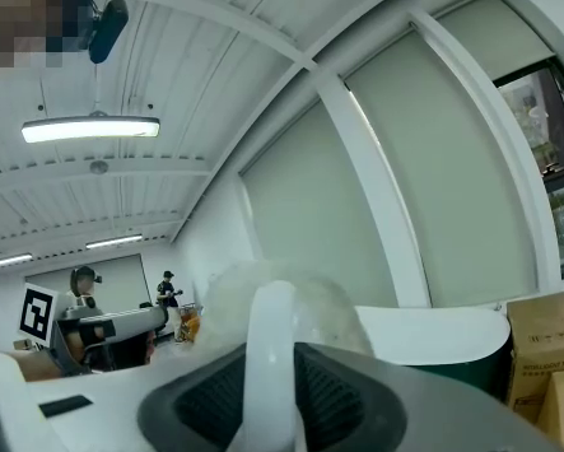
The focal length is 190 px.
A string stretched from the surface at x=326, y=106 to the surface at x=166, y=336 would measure 5.63 m.
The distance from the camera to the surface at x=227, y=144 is 2.25 m.
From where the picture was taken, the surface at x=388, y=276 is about 1.39 m away.
